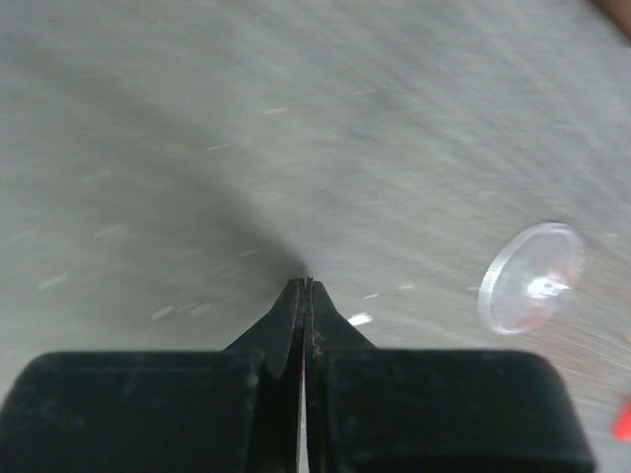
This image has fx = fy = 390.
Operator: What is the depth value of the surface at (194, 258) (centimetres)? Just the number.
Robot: 13.0
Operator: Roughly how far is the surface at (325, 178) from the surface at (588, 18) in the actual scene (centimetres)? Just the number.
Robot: 12.9
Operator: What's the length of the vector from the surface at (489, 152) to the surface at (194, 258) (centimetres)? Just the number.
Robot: 12.8
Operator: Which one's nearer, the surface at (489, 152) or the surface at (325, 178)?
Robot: surface at (325, 178)
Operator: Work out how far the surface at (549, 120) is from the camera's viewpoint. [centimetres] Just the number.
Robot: 17.1
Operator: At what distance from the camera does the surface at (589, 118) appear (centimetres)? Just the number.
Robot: 18.1
